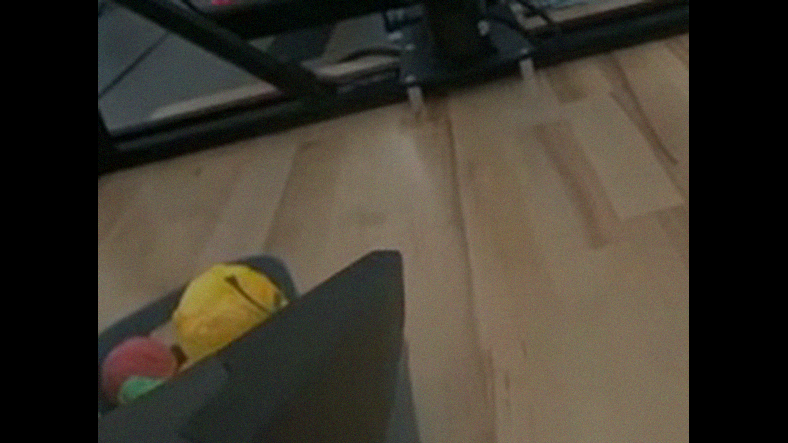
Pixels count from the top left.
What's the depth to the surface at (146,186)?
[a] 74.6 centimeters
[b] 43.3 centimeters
a
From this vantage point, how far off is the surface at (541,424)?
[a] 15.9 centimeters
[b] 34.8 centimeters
b
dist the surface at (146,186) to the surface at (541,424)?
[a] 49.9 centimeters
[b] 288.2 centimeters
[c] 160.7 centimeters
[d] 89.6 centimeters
a
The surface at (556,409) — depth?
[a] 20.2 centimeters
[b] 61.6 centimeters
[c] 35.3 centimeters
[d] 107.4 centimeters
c
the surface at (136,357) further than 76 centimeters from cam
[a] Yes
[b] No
b
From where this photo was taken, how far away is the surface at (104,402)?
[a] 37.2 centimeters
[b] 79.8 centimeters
a
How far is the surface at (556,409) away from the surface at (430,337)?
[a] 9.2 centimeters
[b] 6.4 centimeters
a
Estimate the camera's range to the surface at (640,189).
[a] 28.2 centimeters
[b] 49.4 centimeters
b
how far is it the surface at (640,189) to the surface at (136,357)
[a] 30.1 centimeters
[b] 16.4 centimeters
a
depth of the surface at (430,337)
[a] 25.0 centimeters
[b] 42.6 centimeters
b
